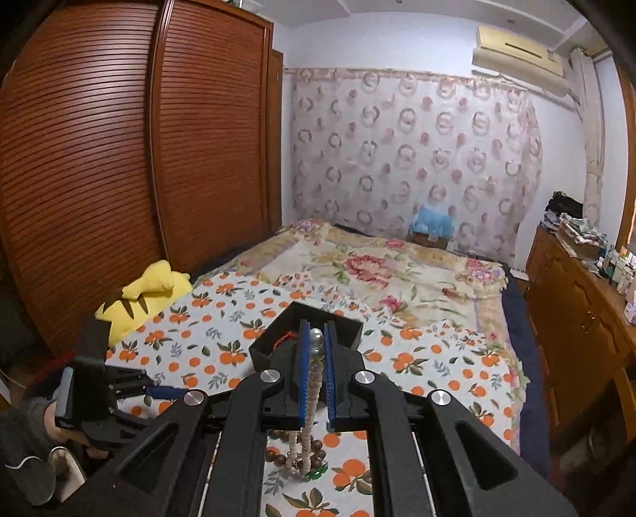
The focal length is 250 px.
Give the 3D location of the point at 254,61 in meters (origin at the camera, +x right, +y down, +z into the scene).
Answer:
(-0.346, -1.144, 0.964)

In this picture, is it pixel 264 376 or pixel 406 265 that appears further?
pixel 406 265

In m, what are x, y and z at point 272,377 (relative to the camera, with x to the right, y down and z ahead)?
(-0.015, 0.038, 0.078)

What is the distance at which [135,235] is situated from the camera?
2.584 ft

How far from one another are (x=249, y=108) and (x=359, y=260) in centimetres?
104.1

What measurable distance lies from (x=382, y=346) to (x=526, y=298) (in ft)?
6.64

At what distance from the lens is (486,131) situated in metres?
1.37

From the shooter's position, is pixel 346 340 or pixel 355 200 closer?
pixel 346 340

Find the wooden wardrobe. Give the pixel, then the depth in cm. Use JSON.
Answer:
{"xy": [119, 158], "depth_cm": 61.7}

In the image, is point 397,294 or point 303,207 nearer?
point 397,294

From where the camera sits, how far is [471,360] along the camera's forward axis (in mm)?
350

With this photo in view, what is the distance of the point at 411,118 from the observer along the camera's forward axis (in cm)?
164.5

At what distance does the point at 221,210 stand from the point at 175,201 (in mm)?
291

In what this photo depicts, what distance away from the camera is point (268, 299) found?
0.52 m

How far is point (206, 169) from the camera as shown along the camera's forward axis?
0.99 meters

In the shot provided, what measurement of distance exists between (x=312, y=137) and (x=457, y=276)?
69.48 inches

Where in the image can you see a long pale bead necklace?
[310, 397]

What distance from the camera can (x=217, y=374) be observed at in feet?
1.12

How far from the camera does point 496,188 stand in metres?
1.52

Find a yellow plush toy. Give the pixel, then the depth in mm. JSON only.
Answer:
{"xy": [146, 294], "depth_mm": 657}
